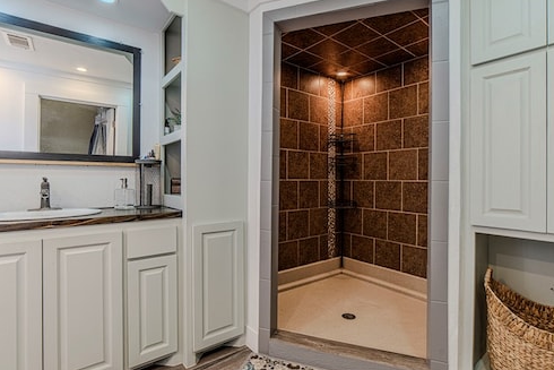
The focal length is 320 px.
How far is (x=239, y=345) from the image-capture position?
7.17 ft

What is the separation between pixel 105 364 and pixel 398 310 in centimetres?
214

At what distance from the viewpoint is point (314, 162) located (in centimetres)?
348

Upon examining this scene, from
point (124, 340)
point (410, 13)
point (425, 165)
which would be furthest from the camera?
point (425, 165)

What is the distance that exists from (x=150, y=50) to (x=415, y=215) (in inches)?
107

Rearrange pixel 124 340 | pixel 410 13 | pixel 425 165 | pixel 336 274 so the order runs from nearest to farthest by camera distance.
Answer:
1. pixel 124 340
2. pixel 410 13
3. pixel 425 165
4. pixel 336 274

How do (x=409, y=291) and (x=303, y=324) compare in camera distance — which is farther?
(x=409, y=291)

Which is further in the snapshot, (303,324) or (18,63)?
(303,324)

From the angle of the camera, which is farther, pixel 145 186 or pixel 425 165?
pixel 425 165

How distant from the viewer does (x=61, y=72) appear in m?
2.04

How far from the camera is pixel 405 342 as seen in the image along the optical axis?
2.10m

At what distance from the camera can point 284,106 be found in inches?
127

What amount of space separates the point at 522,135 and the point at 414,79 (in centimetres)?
179

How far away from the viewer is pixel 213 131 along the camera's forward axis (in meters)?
2.01

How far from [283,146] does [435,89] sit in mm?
1744

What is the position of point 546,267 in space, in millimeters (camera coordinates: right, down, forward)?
(1430, 435, 1632)

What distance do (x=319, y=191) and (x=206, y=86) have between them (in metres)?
1.94

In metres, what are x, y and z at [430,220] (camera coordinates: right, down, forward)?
(0.84, 0.19, 1.70)

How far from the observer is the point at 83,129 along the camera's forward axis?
2099mm

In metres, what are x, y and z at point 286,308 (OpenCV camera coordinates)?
(0.09, 1.05, 2.72)

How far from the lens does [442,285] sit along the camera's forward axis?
1667 mm

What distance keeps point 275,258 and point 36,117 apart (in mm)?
1704

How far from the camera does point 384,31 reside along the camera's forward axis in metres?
2.39
